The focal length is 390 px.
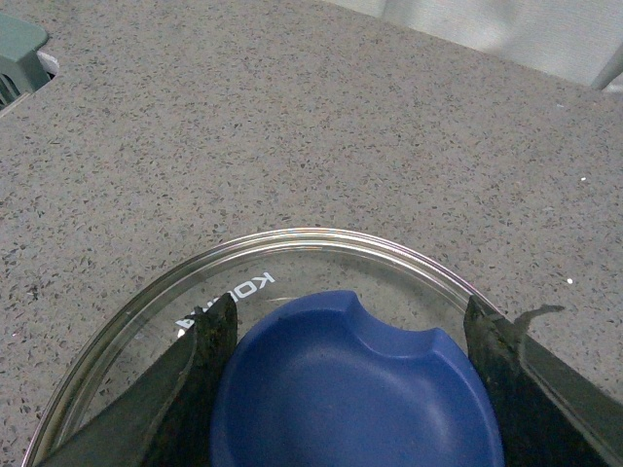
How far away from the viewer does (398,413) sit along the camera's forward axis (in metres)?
0.084

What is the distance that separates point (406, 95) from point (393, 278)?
15.8 cm

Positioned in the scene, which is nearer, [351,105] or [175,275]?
[175,275]

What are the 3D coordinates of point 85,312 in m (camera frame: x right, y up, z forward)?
(-0.093, -0.030, 0.159)

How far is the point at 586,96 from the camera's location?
304mm

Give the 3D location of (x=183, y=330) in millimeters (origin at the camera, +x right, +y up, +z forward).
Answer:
(-47, -34, 143)

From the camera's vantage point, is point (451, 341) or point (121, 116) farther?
point (121, 116)

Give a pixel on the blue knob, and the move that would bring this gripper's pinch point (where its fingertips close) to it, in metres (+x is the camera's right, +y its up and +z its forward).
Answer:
(350, 390), offset (-0.001, -0.015, -0.015)

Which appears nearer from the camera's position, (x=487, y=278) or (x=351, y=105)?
(x=487, y=278)

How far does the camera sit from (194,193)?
7.88 inches

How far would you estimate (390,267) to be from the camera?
6.40 inches

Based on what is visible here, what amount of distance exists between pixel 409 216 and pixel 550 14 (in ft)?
0.701

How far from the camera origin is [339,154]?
9.05 inches

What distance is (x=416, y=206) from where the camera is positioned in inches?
8.43

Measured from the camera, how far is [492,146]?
0.253m

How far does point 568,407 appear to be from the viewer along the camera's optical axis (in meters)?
0.064

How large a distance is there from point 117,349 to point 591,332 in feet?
0.675

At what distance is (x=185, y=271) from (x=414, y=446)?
0.099m
